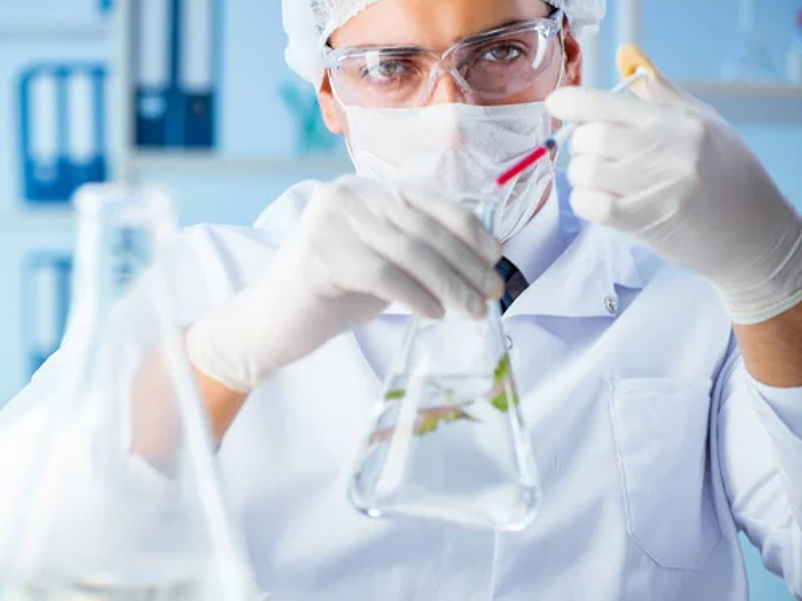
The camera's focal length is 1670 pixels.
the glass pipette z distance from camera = 1039 mm
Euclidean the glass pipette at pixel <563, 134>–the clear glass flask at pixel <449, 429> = 229 mm
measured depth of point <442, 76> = 1316 mm
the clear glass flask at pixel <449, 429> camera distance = 912 mm
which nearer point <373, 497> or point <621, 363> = point <373, 497>
